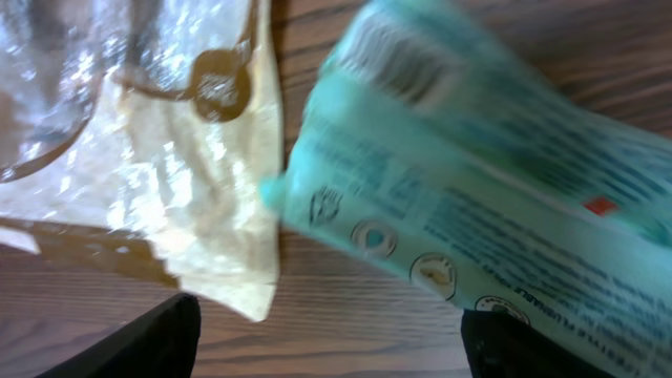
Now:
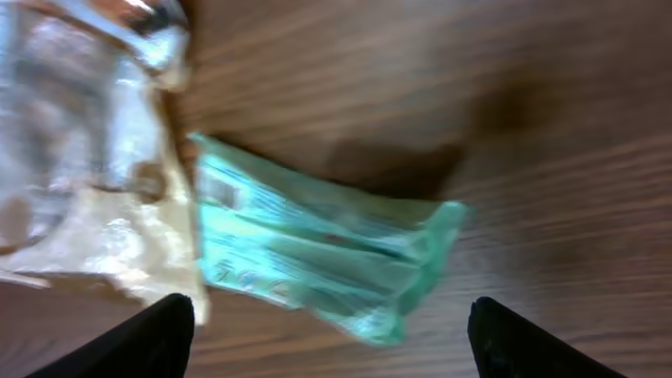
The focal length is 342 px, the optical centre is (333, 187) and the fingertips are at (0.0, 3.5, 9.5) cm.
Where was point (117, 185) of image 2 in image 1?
[166, 85]
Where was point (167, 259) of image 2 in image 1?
[233, 217]
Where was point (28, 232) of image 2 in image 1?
[15, 157]
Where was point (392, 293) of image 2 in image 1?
out of view
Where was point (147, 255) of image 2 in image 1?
[203, 205]
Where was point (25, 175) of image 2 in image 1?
[22, 57]
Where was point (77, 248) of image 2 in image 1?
[93, 185]
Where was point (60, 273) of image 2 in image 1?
[62, 226]
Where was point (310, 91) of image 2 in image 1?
out of view
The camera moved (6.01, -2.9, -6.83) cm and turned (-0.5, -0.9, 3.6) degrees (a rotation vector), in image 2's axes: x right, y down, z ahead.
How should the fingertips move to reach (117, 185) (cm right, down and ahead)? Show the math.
Same point in image 1: (166, 85)
Lens distortion: small
With the camera's turn undone = (166, 85) rotated by (0.5, 0.9, -3.6) degrees = (166, 93)
Parallax in y = 93 - 185 = -92 px
Pixels from centre = 93 - 187 = -94 px
Depth = (focal length × move down - pixels from centre × move ahead) / parallax = (342 × (-2.9) - (-94) × (-6.83)) / (-92) = (-991.8 - 642.02) / (-92) = -1633.82 / (-92) = 17.8 cm
Right of the camera = (x - centre x) × depth / focal length = (117 - 333) × 17.8 / 342 = -11.2 cm
Down from the camera = (y - centre y) × depth / focal length = (185 - 187) × 17.8 / 342 = -0.1 cm
From the fingertips = (right, down, depth) - fingertips = (-11.2, -0.1, 17.8) - (0.0, 3.5, 9.5) = (-11.2, -3.6, 8.3) cm
Between the fingers? no
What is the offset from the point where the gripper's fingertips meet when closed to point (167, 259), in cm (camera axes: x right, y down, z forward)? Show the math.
Same point in image 1: (233, 217)
Lens distortion: small
With the camera's turn undone = (233, 217) rotated by (0.5, 0.9, -3.6) degrees = (241, 220)
Parallax in x = 241 - 167 = 74 px
Pixels from centre = 241 - 333 = -92 px
Depth = (focal length × move right - pixels from centre × move ahead) / parallax = (342 × 6.01 - (-92) × (-6.83)) / 74 = (2055.42 - 628.36) / 74 = 1427.06 / 74 = 19.3 cm
Right of the camera = (x - centre x) × depth / focal length = (167 - 333) × 19.3 / 342 = -9.4 cm
Down from the camera = (y - centre y) × depth / focal length = (259 - 187) × 19.3 / 342 = 4.1 cm
From the fingertips = (right, down, depth) - fingertips = (-9.4, 4.1, 19.3) - (0.0, 3.5, 9.5) = (-9.4, 0.6, 9.8) cm
Between the fingers? no
